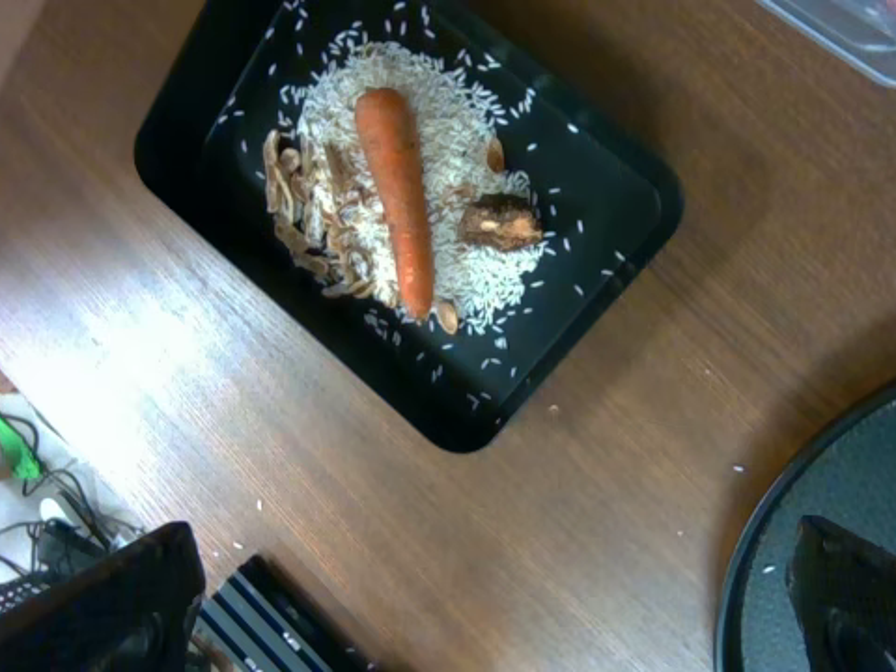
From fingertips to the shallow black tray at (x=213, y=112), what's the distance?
Roughly 37.1 centimeters.
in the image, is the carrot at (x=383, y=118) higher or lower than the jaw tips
The carrot at (x=383, y=118) is higher in the image.
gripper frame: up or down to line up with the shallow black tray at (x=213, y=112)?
Move up.
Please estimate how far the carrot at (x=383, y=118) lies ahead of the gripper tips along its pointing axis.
Looks like 26.6 centimeters.
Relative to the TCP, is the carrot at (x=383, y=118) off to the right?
no
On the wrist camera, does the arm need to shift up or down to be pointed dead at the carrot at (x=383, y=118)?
Up, in the camera frame.
